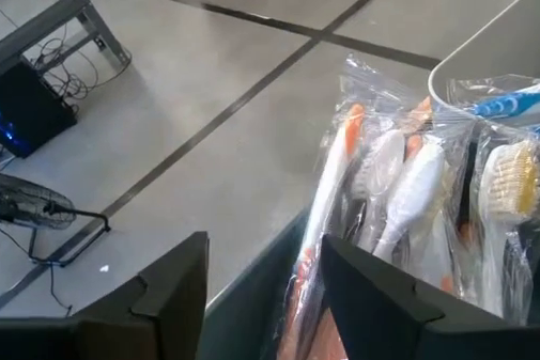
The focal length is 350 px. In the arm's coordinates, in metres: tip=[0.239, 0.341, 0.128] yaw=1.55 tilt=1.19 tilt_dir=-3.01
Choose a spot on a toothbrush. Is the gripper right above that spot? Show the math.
Toothbrush: at (416, 187)
Going straight down, the gripper lands at: (300, 314)
Error right in the image ~ 0.053 m
Error up in the image ~ 0.025 m
Image right, in the arm's axes = (cos(yaw), sin(yaw)) = (cos(1.55), sin(1.55)) = (0.021, 1.000)
Image up, in the arm's axes = (-sin(yaw), cos(yaw)) = (-1.000, 0.021)
Move = error right * image right + error up * image up = 0.053 * (0.021, 1.000) + 0.025 * (-1.000, 0.021) = (-0.024, 0.054) m
Goal = tip + move = (0.239, 0.341) + (-0.024, 0.054) = (0.215, 0.395) m
Distance to move = sqrt((-0.024)**2 + 0.054**2) = 0.059 m
Lined up (within 0.02 m)? 0.059 >= 0.02, so no
